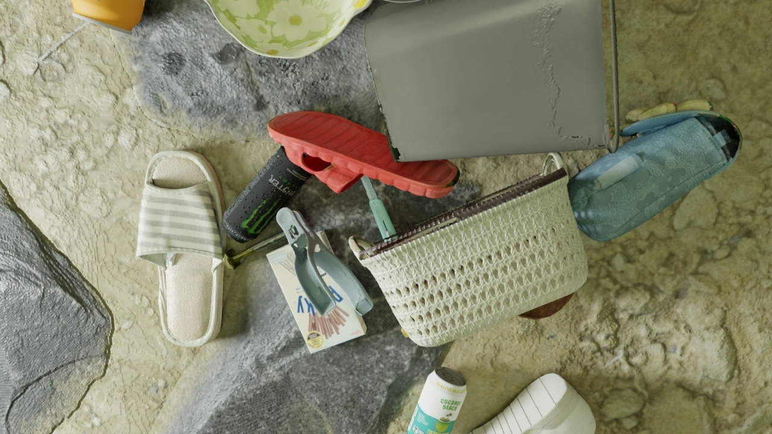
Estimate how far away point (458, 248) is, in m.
0.551
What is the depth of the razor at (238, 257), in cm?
73.6
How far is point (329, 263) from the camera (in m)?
0.675
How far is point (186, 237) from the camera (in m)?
0.712
